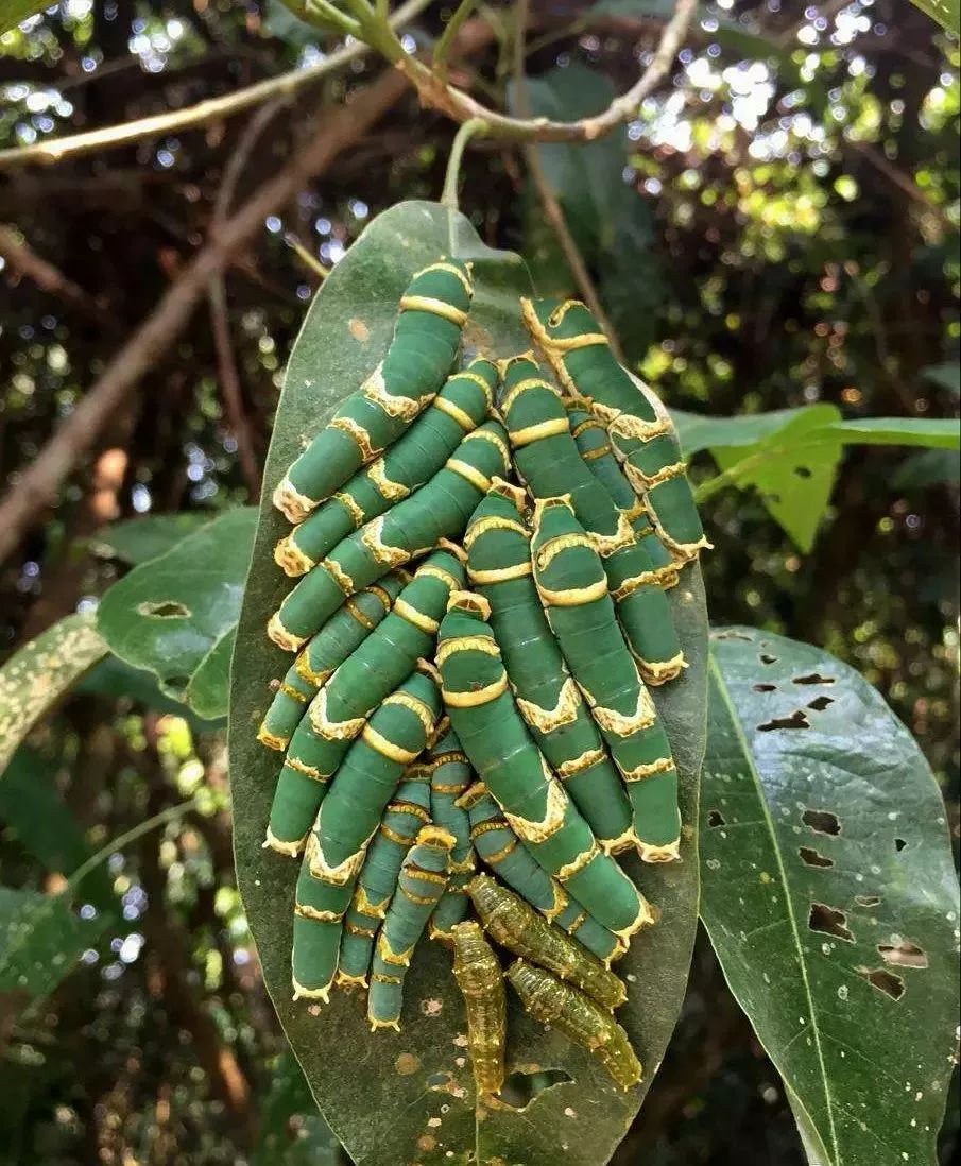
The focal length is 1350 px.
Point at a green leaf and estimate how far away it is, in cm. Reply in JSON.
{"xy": [186, 611], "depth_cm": 19.4}
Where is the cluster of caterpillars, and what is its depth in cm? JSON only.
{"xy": [481, 673], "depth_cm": 14.9}
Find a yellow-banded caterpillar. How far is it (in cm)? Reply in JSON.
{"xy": [384, 390], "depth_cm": 15.7}
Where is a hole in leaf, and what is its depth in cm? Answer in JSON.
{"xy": [530, 1086], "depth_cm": 16.4}
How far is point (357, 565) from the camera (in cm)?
15.2
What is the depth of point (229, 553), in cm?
20.3
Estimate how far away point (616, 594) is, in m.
0.156
